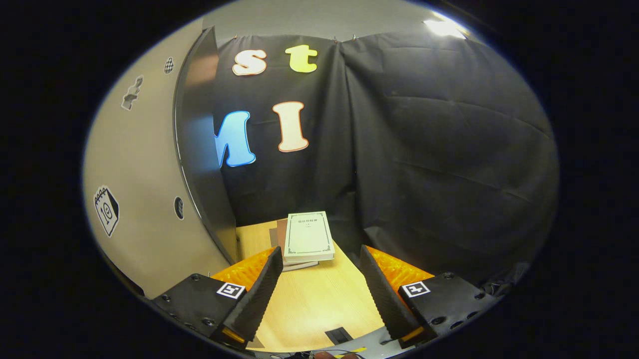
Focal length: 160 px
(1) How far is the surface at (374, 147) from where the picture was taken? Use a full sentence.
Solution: The camera sees the surface at (374, 147) at a depth of 0.767 m.
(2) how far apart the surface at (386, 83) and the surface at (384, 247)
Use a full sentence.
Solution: The vector from the surface at (386, 83) to the surface at (384, 247) has a length of 1.028 m.
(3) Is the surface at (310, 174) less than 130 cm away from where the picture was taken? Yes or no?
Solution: Yes.
